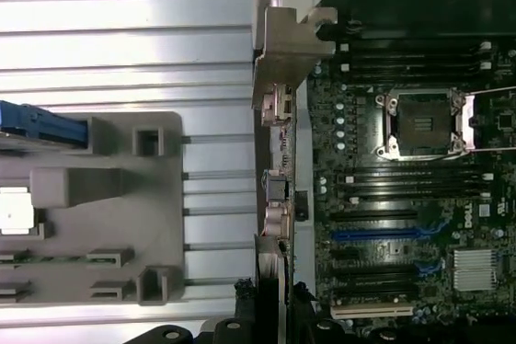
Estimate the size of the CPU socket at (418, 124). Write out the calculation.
Real size ≈ 8.2 cm
Opposite edges: (384, 124), (461, 124)
Apparent size = 461 − 384 = 77 px
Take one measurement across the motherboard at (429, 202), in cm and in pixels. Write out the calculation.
Real size ≈ 30.6 cm
Opposite edges: (429, 40), (429, 323)
Apparent size = 323 − 40 = 283 px
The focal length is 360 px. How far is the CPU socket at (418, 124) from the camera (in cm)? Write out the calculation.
Distance from the camera = focal length × real size ÷ apparent size = 360 × 8.2 ÷ 77 = 38.3 cm
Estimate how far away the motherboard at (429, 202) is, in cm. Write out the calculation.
Distance from the camera = focal length × real size ÷ apparent size = 360 × 30.6 ÷ 283 = 38.9 cm
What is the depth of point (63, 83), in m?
0.396
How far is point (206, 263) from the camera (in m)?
0.407
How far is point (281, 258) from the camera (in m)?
0.140
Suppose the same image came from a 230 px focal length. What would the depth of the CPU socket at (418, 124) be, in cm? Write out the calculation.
Distance from the camera = focal length × real size ÷ apparent size = 230 × 8.2 ÷ 77 = 24.5 cm
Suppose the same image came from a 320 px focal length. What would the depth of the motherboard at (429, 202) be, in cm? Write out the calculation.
Distance from the camera = focal length × real size ÷ apparent size = 320 × 30.6 ÷ 283 = 34.6 cm
